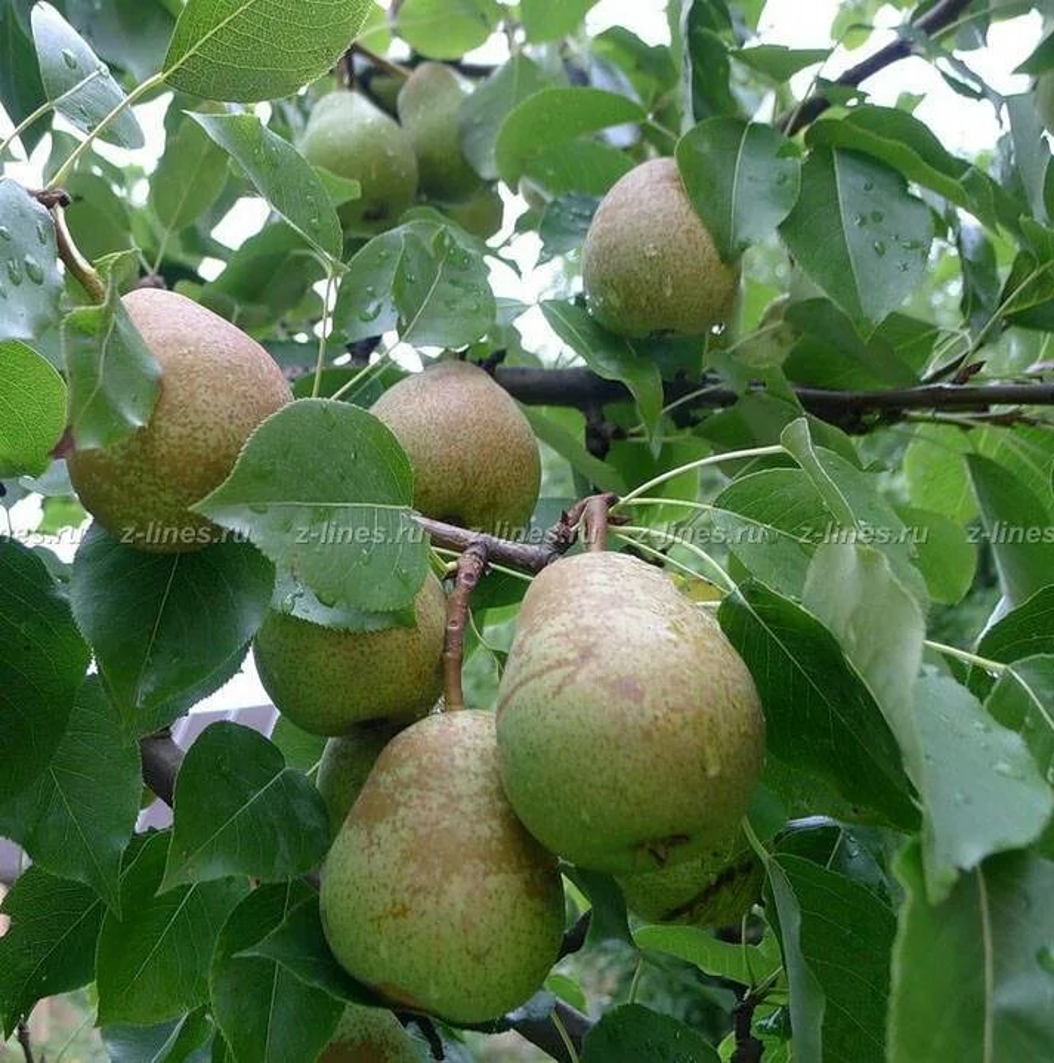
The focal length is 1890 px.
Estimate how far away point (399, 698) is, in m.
0.574
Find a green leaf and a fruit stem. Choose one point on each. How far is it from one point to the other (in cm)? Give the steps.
Green leaf: at (816, 701), depth ≈ 51.7 cm
Fruit stem: at (460, 620), depth ≈ 55.2 cm
Offset across the image ≈ 10.1 cm
Depth offset = 55.2 - 51.7 = 3.5 cm
Straight-line distance = √(offset across the image² + depth offset²) = √(10.1² + 3.5²) = 10.7 cm
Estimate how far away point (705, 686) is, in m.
0.477
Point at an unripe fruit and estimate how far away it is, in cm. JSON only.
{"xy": [442, 880], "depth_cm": 48.4}
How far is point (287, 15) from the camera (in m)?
0.540
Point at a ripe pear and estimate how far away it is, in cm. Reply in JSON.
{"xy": [626, 719], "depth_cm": 46.7}
